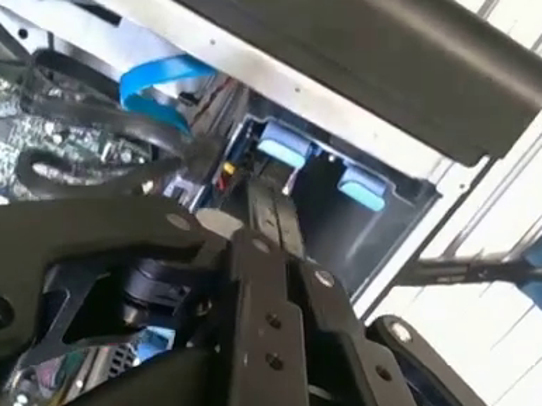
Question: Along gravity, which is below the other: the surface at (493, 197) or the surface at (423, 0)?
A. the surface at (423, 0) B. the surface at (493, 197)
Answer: B

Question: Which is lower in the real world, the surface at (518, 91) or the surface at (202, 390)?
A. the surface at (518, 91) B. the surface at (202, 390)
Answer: A

